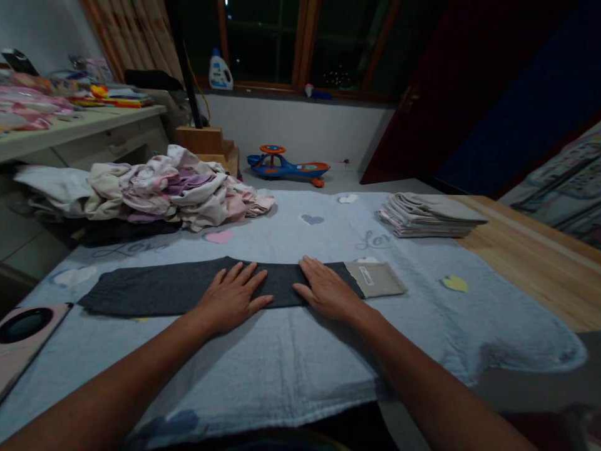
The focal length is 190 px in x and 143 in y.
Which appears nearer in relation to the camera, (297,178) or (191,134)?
(191,134)

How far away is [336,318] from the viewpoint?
30.5cm

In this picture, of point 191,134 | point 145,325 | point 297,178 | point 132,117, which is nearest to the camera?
point 145,325

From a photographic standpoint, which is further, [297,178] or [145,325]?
[297,178]

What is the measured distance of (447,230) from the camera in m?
0.544

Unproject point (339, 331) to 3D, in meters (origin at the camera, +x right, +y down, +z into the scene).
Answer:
(0.060, 0.220, 0.315)

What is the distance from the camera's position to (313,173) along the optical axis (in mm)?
1921

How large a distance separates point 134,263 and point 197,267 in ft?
0.450

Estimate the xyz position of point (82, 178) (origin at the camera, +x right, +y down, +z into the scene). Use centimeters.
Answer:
(-44.4, -12.9, 35.7)

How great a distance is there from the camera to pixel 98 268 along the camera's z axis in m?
0.365

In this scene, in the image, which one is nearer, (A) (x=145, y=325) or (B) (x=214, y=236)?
(A) (x=145, y=325)

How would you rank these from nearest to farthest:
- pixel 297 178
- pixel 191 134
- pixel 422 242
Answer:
pixel 422 242 → pixel 191 134 → pixel 297 178

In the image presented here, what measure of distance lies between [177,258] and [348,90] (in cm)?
251.2

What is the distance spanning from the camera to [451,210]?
525mm

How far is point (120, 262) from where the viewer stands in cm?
38.7

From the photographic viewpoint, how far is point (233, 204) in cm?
52.3

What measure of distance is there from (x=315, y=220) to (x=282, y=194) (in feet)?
0.702

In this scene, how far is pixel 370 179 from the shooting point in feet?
6.552

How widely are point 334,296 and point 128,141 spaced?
99.4 cm

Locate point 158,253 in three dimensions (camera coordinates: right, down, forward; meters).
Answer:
(-0.321, 0.085, 0.417)

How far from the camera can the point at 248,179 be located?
2.133 m

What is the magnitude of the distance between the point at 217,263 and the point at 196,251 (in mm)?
75

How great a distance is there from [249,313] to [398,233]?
441 millimetres
